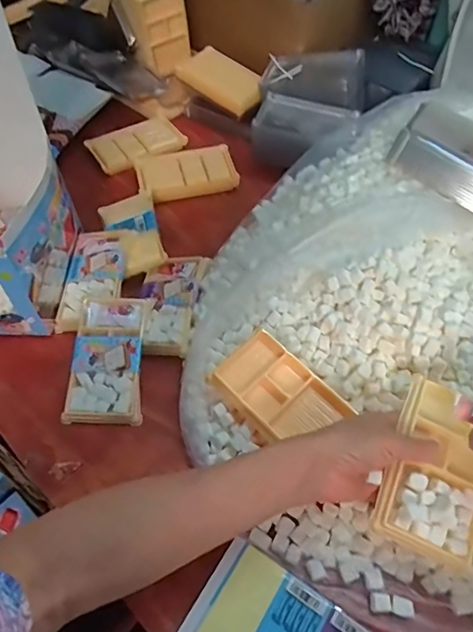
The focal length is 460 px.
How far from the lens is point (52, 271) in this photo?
1.670ft

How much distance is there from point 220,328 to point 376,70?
50.8 cm

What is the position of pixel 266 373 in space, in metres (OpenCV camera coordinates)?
(0.028, 0.055, 0.438)

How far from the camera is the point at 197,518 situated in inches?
12.58

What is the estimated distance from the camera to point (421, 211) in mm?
494

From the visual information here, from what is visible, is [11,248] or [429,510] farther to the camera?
[11,248]

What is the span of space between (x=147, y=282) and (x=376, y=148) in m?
0.321

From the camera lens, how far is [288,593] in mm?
371

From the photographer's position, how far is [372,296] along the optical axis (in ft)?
1.559

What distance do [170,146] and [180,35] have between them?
0.692ft

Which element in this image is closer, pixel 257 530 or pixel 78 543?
pixel 78 543

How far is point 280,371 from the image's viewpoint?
1.442ft

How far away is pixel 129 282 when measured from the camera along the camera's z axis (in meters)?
0.558

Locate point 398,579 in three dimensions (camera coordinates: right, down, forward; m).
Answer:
(0.133, 0.216, 0.380)

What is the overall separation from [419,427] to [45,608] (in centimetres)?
30.4

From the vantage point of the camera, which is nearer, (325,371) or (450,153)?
(325,371)

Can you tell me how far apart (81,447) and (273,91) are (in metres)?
0.552

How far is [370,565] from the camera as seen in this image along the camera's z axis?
38.3cm

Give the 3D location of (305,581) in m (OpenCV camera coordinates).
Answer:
(0.056, 0.218, 0.379)

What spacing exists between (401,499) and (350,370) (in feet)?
0.434

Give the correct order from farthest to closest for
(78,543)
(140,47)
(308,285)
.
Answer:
(140,47) → (308,285) → (78,543)

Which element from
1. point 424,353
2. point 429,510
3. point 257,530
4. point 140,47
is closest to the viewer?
point 429,510

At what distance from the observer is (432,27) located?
0.768 m
